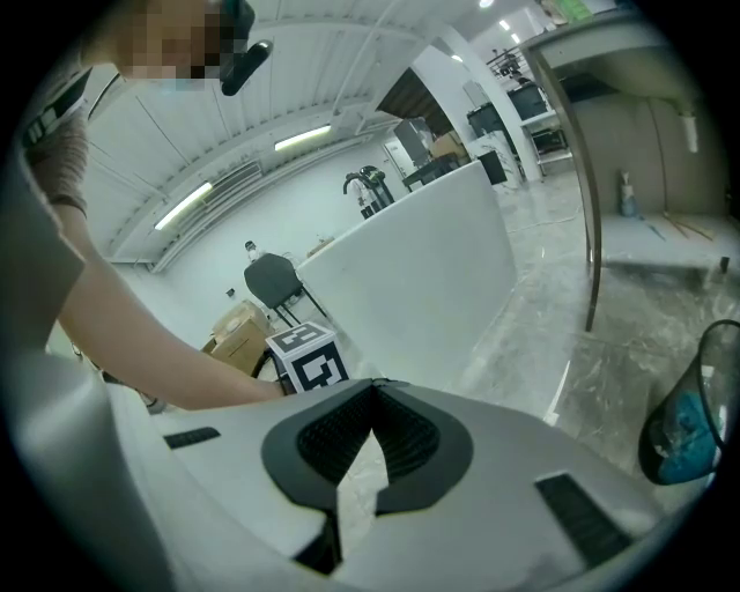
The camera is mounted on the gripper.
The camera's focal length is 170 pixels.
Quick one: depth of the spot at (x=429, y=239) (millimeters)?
421 millimeters
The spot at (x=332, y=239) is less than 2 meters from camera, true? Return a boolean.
false
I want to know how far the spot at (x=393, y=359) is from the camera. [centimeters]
43.0 centimeters
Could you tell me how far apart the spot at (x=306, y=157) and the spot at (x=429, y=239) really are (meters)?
4.314 meters
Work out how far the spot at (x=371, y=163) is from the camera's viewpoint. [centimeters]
409.8 centimeters
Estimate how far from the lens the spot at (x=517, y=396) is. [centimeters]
36.3 centimeters
